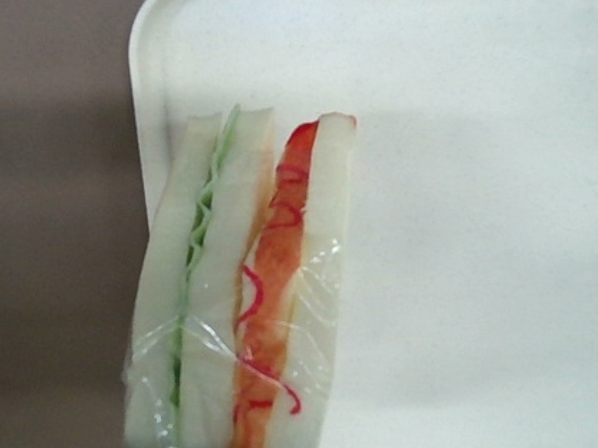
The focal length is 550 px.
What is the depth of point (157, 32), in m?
0.227
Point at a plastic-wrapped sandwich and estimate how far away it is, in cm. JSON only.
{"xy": [232, 344], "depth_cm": 11.9}
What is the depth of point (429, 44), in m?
0.229
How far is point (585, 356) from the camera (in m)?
0.285
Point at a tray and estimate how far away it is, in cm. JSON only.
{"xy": [543, 320], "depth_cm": 27.7}
